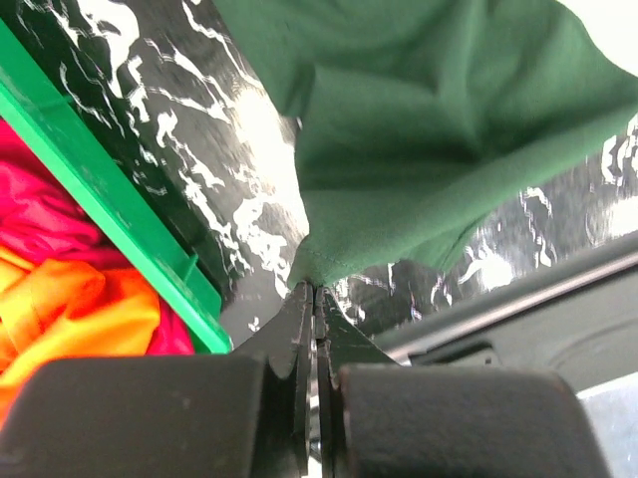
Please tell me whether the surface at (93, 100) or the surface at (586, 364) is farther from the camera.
surface at (586, 364)
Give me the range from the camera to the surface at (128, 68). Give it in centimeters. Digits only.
23
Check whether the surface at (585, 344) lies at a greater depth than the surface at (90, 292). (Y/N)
Y.
